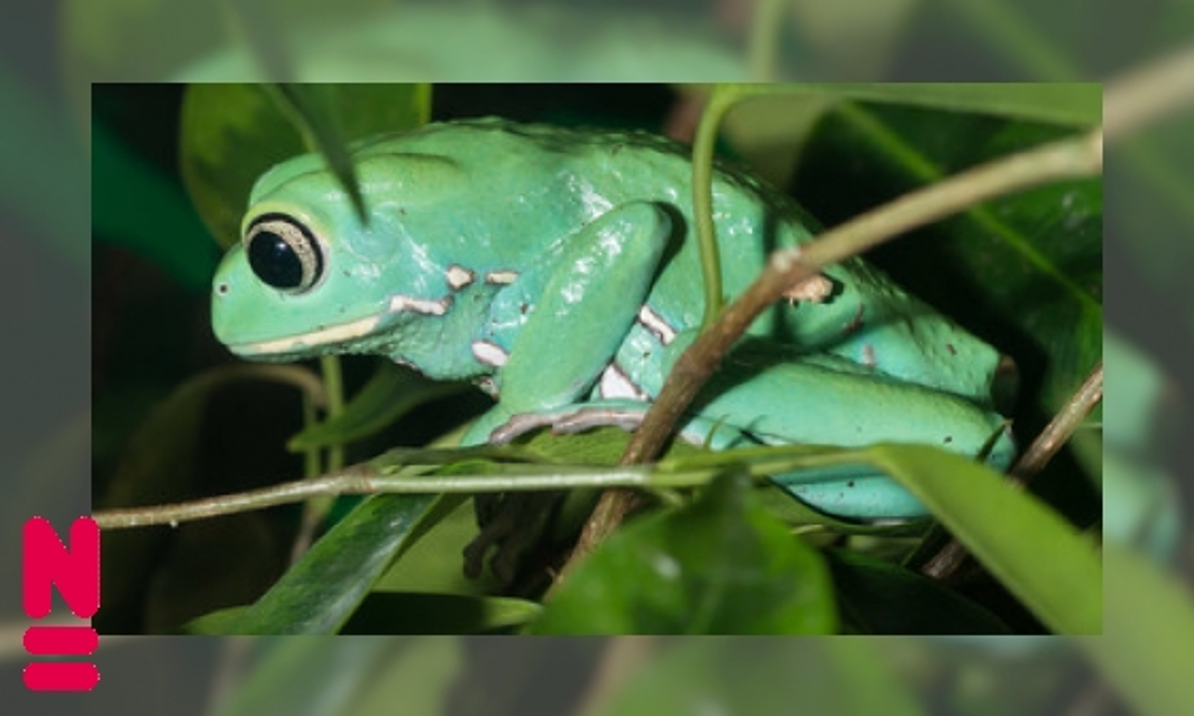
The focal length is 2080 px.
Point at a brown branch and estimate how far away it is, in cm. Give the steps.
Location: (812, 266)
Edge pixels: (557, 581), (1097, 130)
Size in pixels = √((1097 − 557)² + (581 − 130)²) = 704 px
Real size ≈ 6.1 cm
Depth = focal length × real size ÷ size in pixels = 2080 × 6.1 ÷ 704 = 18.0 cm
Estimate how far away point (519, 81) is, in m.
0.246
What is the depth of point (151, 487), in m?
0.257
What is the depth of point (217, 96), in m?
0.248
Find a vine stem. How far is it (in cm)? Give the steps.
Location: (394, 483)
Edge pixels: (92, 517), (712, 470)
Size in pixels = √((712 − 92)² + (517 − 470)²) = 622 px
Real size ≈ 6.4 cm
Depth = focal length × real size ÷ size in pixels = 2080 × 6.4 ÷ 622 = 21.4 cm
